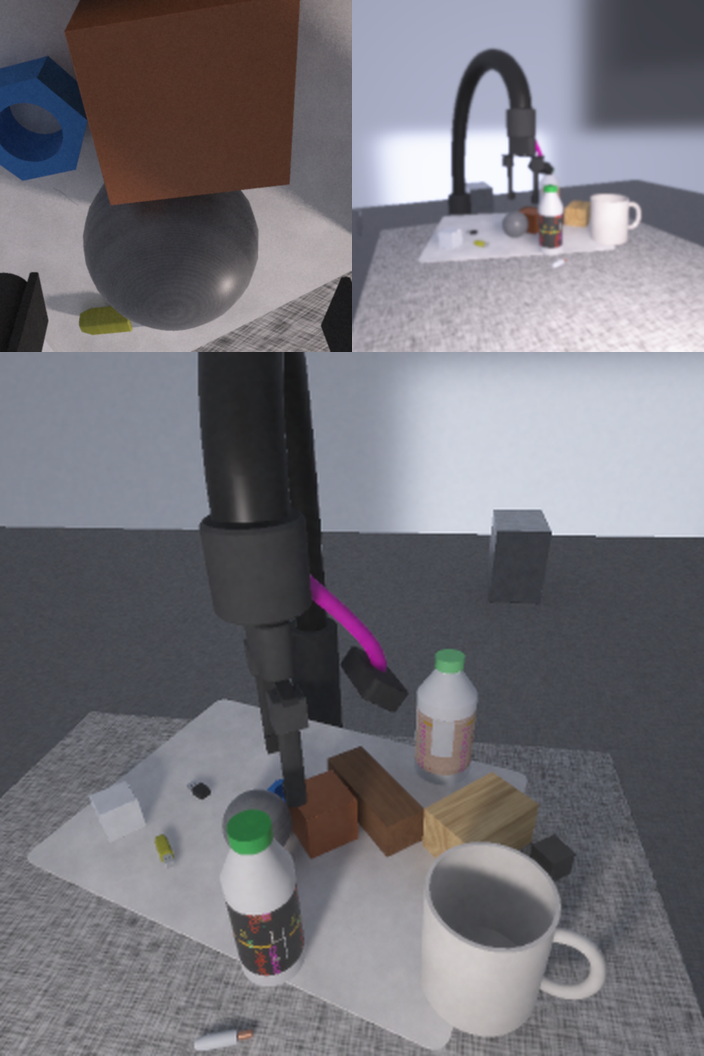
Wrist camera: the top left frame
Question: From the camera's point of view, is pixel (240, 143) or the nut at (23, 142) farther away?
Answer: The nut at (23, 142)

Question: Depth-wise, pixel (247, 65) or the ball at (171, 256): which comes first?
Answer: Pixel (247, 65)

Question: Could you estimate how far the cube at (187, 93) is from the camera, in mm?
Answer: 107 mm

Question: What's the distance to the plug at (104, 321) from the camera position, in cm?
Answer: 23 cm

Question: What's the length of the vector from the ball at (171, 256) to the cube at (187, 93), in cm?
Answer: 5 cm

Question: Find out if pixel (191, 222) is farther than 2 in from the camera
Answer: Yes

